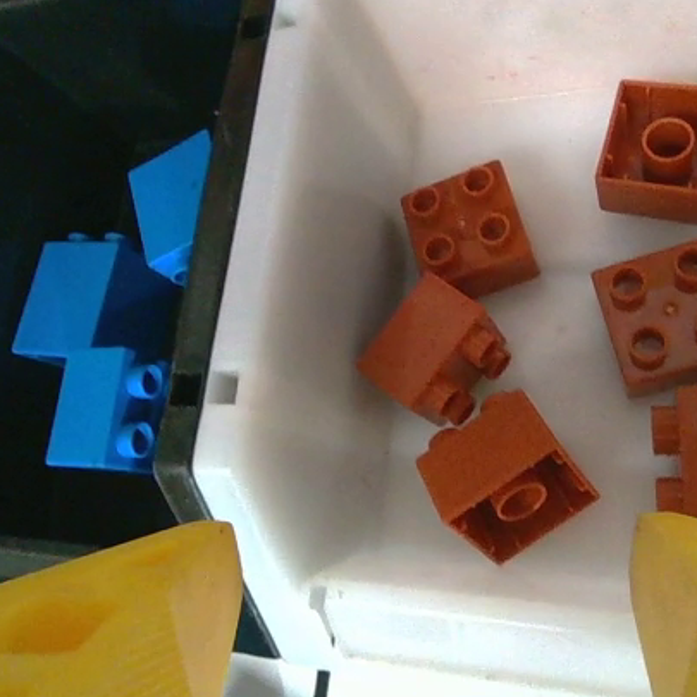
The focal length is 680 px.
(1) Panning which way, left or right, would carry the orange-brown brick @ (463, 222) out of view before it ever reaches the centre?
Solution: left
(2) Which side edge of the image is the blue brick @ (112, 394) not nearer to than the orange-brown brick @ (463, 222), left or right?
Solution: right
